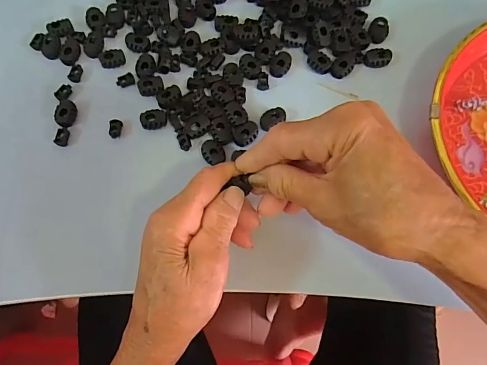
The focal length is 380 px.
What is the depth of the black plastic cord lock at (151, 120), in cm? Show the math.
Edge pixels: (139, 119), (167, 119)
Actual size ≈ 2.3 cm
Size in the image = 167 − 139 = 28 px
Distance from the camera = focal length × actual size ÷ size in the image = 380 × 2.3 ÷ 28 = 31.2 cm
